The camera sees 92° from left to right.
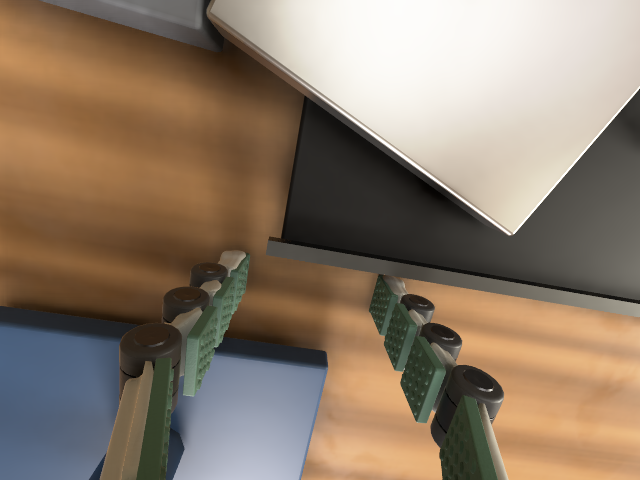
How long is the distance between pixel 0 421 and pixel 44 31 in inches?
7.35

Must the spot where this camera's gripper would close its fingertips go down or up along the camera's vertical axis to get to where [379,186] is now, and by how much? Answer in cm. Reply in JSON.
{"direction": "up", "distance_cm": 5.2}

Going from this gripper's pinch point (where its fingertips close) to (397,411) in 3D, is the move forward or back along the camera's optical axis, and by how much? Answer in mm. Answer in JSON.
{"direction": "forward", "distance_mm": 45}

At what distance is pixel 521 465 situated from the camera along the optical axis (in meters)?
0.21

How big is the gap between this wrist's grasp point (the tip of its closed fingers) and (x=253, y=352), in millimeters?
42

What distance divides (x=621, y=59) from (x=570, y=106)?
0.02 metres

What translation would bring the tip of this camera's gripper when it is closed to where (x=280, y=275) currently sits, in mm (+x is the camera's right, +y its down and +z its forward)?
(-17, -9, 14)

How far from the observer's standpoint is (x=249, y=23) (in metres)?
0.10

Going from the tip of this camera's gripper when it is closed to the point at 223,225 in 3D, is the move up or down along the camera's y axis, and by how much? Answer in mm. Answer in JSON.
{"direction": "up", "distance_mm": 35}

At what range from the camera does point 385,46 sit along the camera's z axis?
0.338 feet

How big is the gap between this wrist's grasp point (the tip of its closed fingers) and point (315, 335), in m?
0.04

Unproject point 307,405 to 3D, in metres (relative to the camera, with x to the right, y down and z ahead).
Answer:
(-0.007, 0.087, 0.162)

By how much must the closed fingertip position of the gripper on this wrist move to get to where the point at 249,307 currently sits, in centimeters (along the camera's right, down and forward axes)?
(-3.4, 0.9, 1.9)

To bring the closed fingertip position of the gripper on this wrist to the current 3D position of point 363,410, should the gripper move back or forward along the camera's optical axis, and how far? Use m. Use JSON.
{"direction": "forward", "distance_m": 0.044}

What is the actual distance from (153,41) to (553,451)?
0.33m

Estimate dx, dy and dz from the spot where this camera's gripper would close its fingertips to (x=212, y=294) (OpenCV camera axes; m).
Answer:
(-0.036, -0.008, -0.034)

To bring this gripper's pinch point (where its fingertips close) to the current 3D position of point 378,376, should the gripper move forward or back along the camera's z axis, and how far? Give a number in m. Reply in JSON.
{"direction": "forward", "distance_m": 0.037}

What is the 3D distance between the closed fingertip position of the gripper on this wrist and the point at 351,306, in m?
0.03

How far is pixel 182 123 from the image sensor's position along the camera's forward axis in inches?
5.40

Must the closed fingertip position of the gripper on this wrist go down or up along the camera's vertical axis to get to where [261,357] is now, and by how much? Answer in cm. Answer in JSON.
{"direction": "down", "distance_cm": 3.1}
